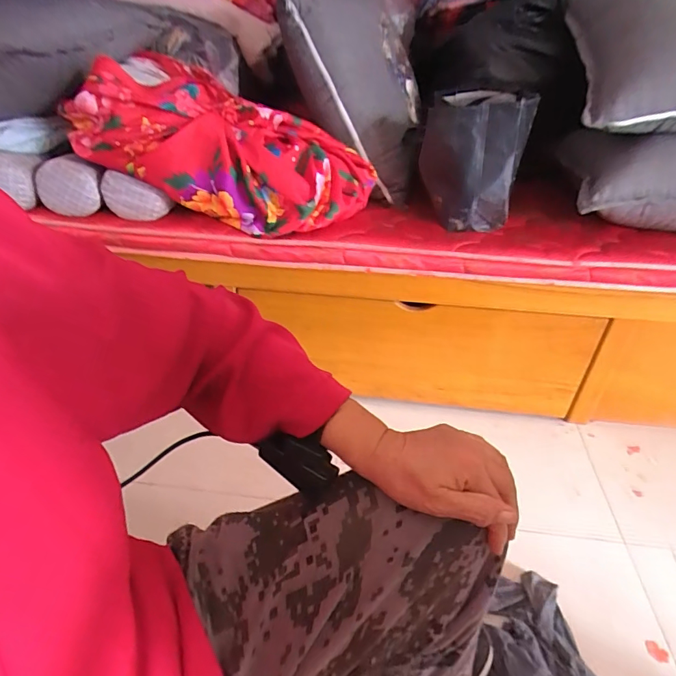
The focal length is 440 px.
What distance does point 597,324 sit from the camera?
3.323 feet

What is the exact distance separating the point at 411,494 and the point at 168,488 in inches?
32.21

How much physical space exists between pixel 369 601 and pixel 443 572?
0.07 meters

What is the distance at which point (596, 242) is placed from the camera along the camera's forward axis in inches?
39.34

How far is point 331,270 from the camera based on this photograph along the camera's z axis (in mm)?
991

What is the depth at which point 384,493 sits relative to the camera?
0.37 m

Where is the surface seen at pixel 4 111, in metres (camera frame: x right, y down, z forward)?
(-0.675, -0.459, 0.896)

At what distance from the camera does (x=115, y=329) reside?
0.935 feet

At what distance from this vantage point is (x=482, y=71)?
1.24 m

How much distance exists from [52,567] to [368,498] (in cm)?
24.0

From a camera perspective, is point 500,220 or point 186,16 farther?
point 186,16

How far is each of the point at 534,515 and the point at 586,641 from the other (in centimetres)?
23.5

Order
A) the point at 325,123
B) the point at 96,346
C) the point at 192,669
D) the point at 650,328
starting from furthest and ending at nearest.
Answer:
the point at 325,123, the point at 650,328, the point at 192,669, the point at 96,346

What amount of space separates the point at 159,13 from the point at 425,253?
2.910ft

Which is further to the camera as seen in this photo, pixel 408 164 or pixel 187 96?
pixel 408 164

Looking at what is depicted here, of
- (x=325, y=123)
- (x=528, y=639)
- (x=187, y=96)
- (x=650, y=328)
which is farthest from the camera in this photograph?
(x=325, y=123)

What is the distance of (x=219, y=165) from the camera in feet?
3.00

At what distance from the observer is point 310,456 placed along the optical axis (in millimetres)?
383

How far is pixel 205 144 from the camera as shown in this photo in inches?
35.41

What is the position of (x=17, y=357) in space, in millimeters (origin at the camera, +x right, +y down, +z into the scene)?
(-166, 10, 229)

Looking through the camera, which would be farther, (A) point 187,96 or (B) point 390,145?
(B) point 390,145

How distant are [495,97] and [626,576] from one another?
1.11 meters

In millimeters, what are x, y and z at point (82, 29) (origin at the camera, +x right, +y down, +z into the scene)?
(-553, -669, 960)
